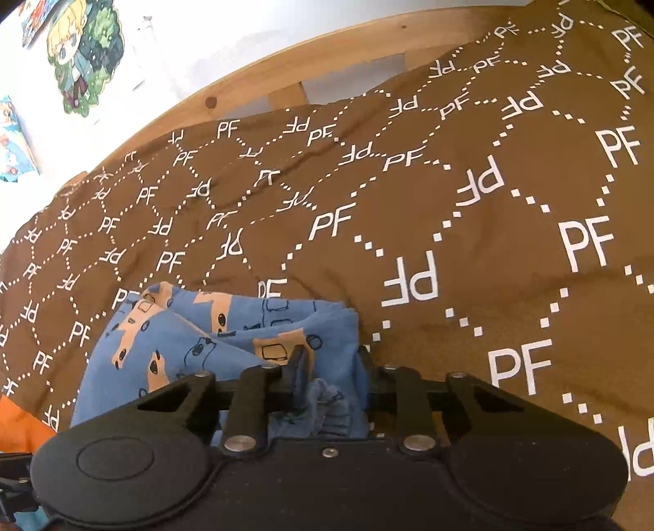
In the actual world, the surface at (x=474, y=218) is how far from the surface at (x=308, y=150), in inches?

Best guess: 8.2 inches.

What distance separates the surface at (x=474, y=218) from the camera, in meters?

Roughly 0.148 meters from the viewpoint.

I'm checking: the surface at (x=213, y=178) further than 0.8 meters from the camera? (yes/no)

No.

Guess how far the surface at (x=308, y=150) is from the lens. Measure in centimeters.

30.0 centimeters or so.

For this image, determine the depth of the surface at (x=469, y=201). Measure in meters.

0.154 meters, roughly.

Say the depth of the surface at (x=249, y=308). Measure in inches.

Roughly 7.6 inches from the viewpoint.

